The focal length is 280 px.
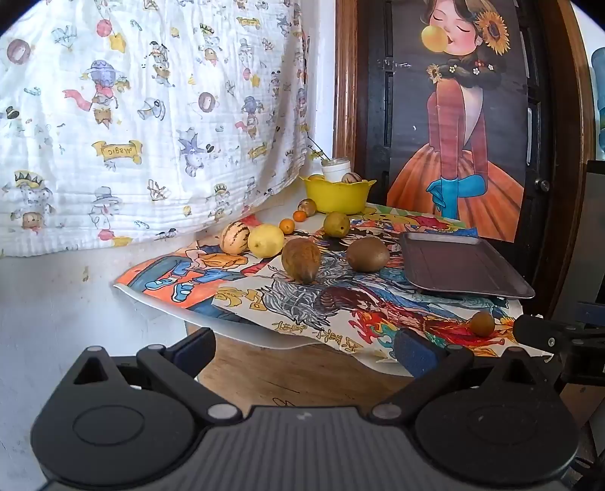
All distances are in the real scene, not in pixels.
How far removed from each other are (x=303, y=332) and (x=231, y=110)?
39.5 centimetres

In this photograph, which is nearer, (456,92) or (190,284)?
(190,284)

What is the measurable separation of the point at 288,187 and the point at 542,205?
3.458 ft

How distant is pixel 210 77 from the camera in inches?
14.03

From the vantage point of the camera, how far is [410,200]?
1.058 m

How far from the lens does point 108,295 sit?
12.29 inches

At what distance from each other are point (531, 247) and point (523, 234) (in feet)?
0.250

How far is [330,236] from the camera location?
1.890 ft

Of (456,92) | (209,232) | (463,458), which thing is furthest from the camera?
(456,92)

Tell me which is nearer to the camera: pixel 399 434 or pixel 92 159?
pixel 399 434

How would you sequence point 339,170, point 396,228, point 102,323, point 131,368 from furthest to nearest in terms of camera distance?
point 339,170 → point 396,228 → point 102,323 → point 131,368

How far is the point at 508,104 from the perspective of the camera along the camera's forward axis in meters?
0.771

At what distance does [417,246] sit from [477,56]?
95.4 cm

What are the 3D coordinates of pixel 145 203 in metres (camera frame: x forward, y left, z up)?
(0.318, 0.208, 0.077)

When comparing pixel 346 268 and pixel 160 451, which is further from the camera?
pixel 346 268

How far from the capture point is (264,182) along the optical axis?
618 mm

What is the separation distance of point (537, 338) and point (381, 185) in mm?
1035

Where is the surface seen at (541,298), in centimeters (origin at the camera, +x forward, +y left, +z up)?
(82.7, -95.7, -14.7)

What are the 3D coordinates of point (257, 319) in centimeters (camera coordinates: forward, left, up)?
(24.5, 4.2, -5.1)

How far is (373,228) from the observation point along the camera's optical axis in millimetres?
642

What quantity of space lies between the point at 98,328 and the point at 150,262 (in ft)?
0.410

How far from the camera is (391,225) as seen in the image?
647 millimetres

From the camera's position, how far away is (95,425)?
0.043 meters
